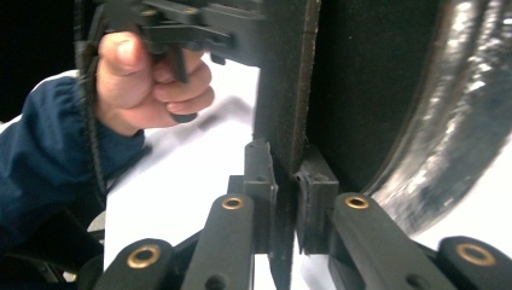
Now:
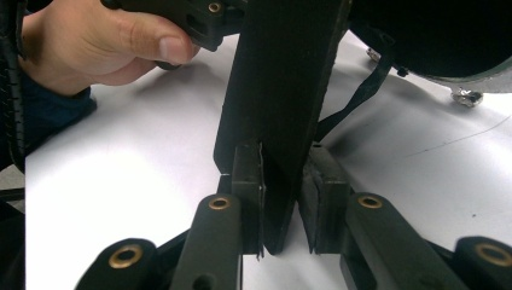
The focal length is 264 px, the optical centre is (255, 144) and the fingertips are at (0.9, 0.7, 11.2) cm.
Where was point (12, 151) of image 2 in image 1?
[98, 195]
